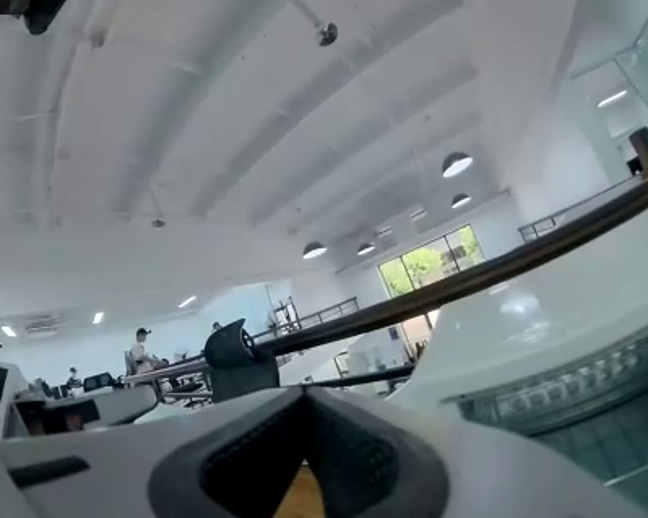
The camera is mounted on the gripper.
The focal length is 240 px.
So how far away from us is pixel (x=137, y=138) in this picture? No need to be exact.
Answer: 2.4 m
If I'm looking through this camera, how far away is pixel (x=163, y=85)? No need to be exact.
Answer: 2.0 m
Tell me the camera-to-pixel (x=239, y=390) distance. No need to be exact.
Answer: 0.8 m
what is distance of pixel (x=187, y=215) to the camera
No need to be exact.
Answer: 4.3 m
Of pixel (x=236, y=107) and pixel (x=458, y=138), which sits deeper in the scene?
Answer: Pixel (x=458, y=138)
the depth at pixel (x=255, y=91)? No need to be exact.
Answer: 2.7 m
